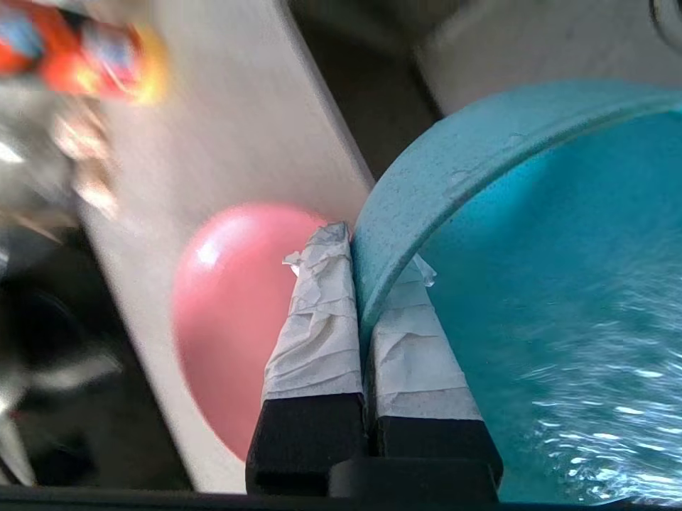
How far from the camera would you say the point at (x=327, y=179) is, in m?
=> Roughly 0.291 meters
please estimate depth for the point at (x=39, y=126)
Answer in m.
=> Roughly 0.407 meters
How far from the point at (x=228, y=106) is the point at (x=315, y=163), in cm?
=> Roughly 8.4 centimeters
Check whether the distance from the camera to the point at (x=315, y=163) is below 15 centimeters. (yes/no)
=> No
